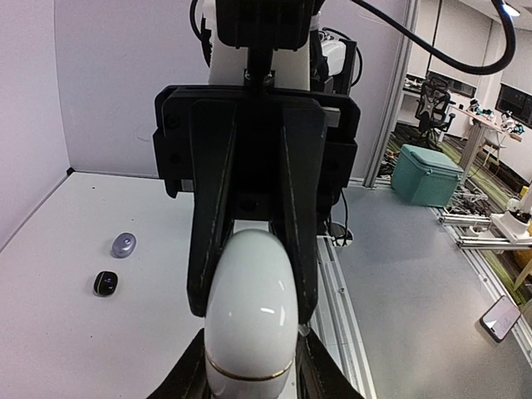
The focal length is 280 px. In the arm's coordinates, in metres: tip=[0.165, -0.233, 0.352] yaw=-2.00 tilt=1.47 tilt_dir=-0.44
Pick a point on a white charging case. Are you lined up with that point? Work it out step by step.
White charging case: at (251, 349)
Going straight down, the gripper lands at: (257, 340)
Error right in the image ≈ -0.004 m
Error up in the image ≈ -0.024 m
Image right, in the arm's axes = (cos(yaw), sin(yaw)) = (cos(-2.00), sin(-2.00)) = (-0.416, -0.909)
Image up, in the arm's axes = (-sin(yaw), cos(yaw)) = (0.909, -0.416)
Move = error right × image right + error up × image up = -0.004 × (-0.416, -0.909) + (-0.024) × (0.909, -0.416) = (-0.020, 0.014) m
Goal = tip + move = (0.165, -0.233) + (-0.020, 0.014) = (0.145, -0.219) m
Length of the move = √((-0.020)² + 0.014²) = 0.024 m
Lined up (within 0.02 m)? 0.024 ≥ 0.02, so no
